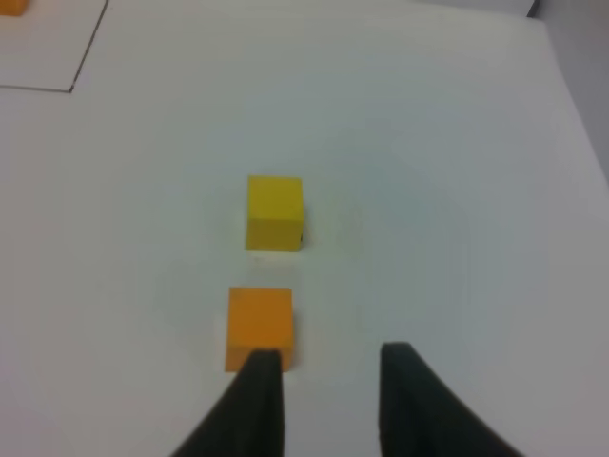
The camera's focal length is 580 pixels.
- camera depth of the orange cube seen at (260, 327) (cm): 35.3
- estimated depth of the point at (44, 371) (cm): 34.9
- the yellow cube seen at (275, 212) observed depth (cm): 40.5
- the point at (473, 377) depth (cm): 39.4
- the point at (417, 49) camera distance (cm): 63.1
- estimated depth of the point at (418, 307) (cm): 42.1
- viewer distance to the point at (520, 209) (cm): 50.2
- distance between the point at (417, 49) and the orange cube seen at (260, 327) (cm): 40.5
